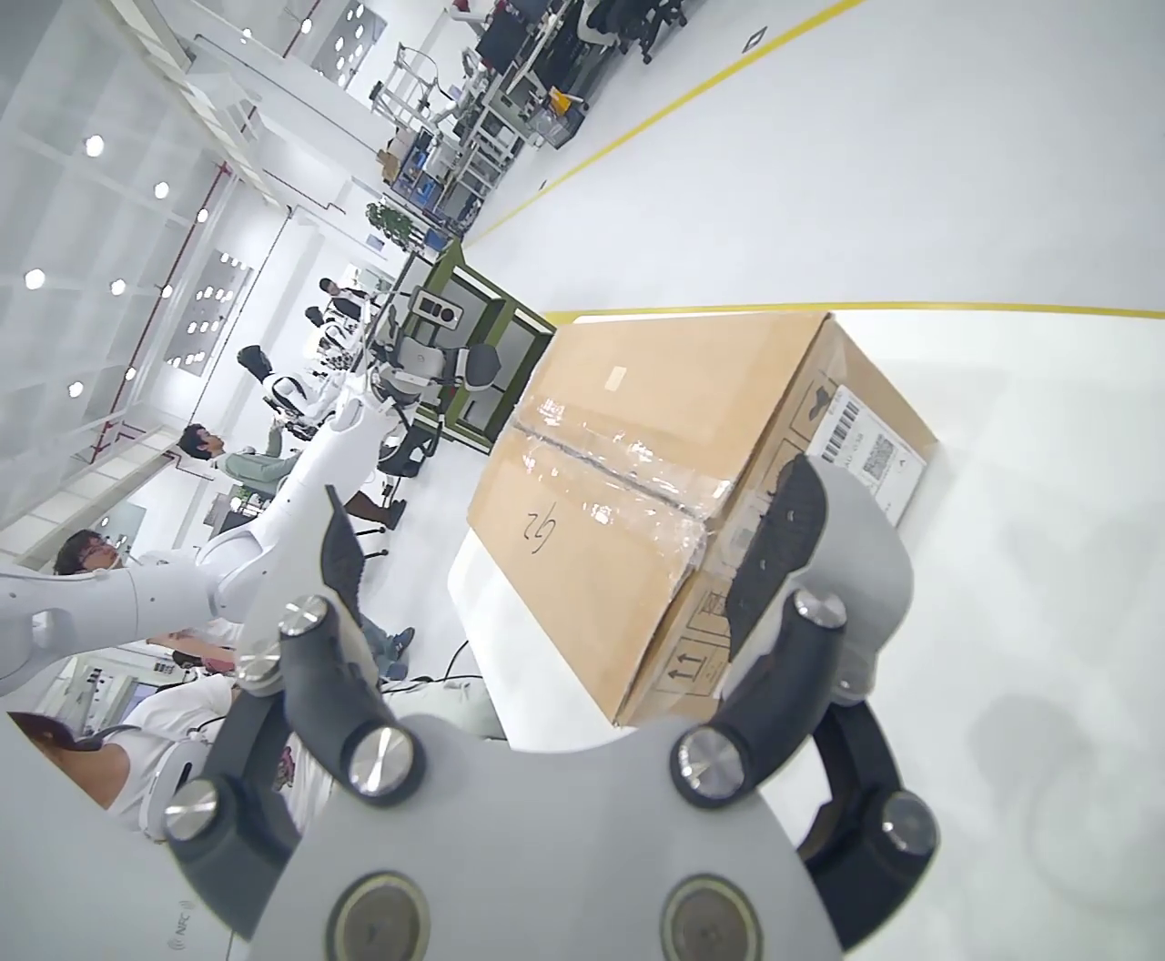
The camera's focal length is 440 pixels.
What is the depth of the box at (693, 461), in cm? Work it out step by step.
Real size ≈ 26.3 cm
Opposite edges: (538, 622), (832, 318)
Apparent size = √((832 - 538)² + (622 - 318)²) = 423 px
Depth = focal length · real size / apparent size = 440 · 26.3 / 423 = 27.4 cm
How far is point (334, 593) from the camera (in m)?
0.09
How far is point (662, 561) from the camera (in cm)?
24.2
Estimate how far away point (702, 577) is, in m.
0.23
